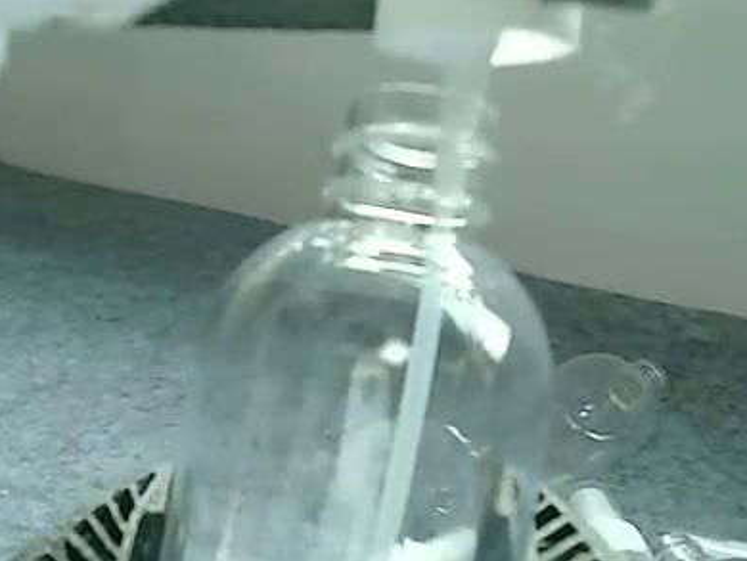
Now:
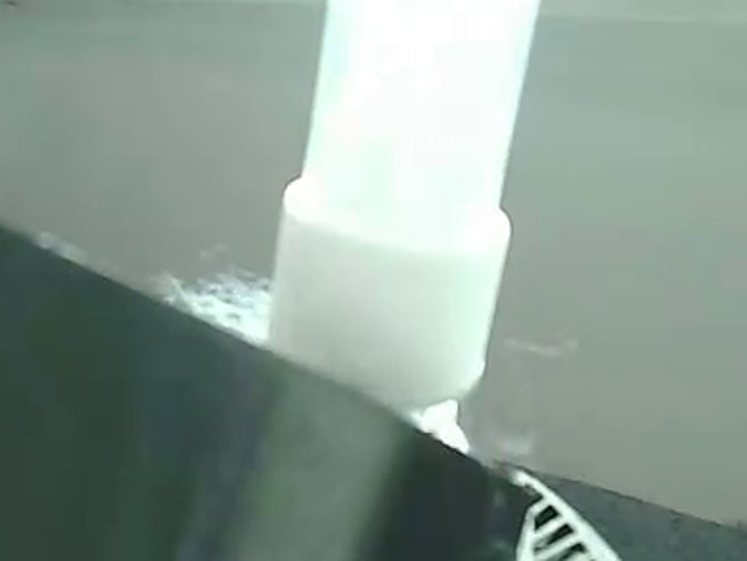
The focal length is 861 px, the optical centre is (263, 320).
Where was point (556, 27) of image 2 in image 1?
out of view
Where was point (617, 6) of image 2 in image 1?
out of view
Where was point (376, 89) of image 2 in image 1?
out of view
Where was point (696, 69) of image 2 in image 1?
out of view
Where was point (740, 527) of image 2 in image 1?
out of view
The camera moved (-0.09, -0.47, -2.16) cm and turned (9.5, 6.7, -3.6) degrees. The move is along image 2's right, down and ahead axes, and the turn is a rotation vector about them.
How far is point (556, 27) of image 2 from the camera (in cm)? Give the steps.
In image 1: out of view, so can't triangulate
Depth ≈ 41.7 cm
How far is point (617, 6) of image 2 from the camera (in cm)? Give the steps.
In image 1: out of view, so can't triangulate
Depth ≈ 38.8 cm
